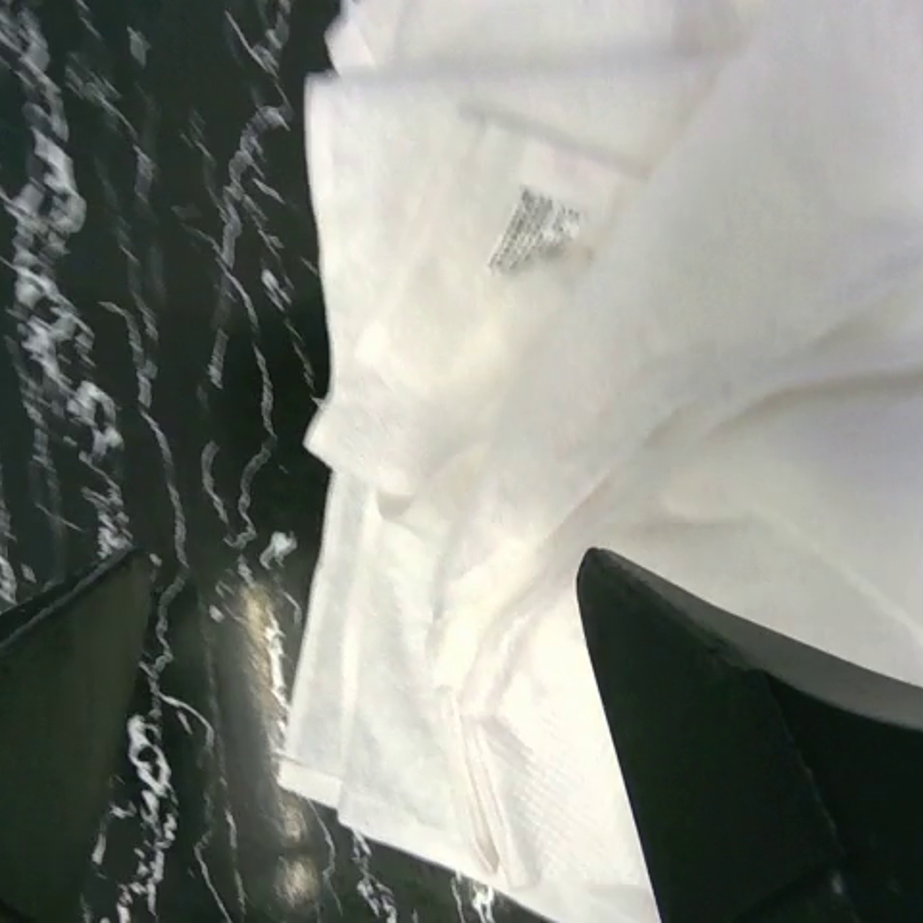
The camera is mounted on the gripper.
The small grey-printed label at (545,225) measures 2.0 cm across.
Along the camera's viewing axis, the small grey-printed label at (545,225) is 25.4 cm out.
